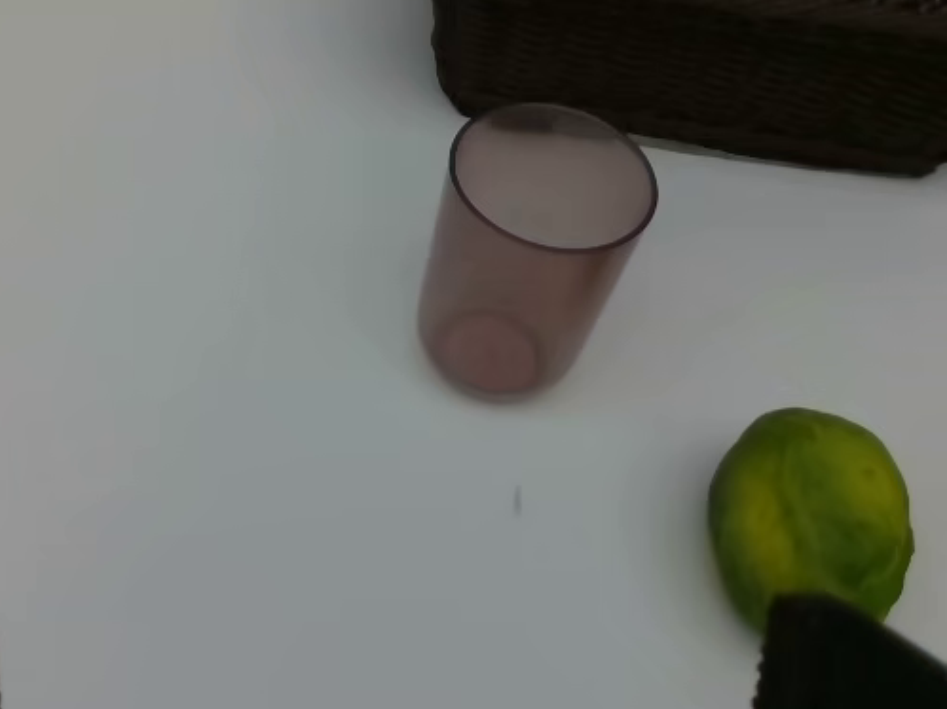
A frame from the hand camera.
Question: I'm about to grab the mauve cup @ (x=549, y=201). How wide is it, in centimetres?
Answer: 6.4 centimetres

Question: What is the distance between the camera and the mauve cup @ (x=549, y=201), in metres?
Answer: 0.406 metres

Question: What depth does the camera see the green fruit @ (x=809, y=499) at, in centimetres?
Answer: 36.2 centimetres

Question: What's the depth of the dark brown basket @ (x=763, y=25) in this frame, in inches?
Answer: 18.0 inches

